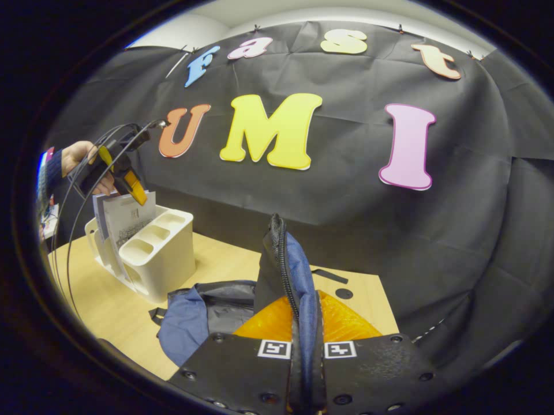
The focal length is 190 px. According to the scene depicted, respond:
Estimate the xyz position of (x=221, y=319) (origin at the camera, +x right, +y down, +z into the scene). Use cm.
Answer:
(-12.7, 25.7, 31.9)

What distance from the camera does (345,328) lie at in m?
0.073

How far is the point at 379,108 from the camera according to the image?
18.22 inches

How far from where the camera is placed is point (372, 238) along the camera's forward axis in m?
0.533

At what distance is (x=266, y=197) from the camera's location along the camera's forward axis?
0.638m

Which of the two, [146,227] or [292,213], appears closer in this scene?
[146,227]

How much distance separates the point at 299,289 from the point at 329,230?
1.578 feet

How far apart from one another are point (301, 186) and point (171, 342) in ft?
1.916

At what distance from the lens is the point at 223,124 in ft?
2.232

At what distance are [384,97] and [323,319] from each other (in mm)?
688

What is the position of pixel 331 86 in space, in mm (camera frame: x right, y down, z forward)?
(166, -492, 521)

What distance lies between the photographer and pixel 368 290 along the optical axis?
1.626 ft

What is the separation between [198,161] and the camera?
0.737m

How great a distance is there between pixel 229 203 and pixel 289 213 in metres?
0.237

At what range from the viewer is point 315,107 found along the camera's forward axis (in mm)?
546

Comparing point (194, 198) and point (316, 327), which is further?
point (194, 198)

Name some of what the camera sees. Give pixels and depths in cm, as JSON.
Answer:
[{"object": "schoolbag", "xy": [291, 271], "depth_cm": 13.0}, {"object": "bookshelf", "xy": [167, 253], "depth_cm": 37.3}]

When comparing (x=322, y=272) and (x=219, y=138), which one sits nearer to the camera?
(x=322, y=272)
